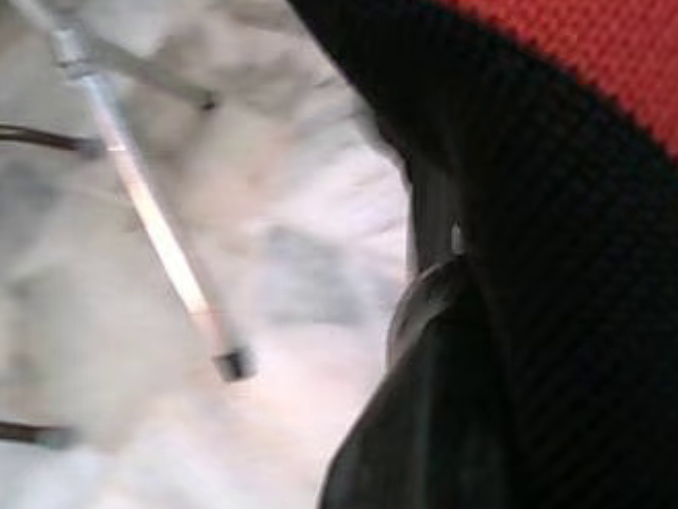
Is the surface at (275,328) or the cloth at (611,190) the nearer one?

The cloth at (611,190).

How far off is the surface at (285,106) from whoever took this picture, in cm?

~118 cm.

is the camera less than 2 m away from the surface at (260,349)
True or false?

True.

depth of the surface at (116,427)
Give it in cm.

~96 cm.

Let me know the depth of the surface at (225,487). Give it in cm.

~87 cm.

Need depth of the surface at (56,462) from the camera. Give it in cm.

~96 cm.

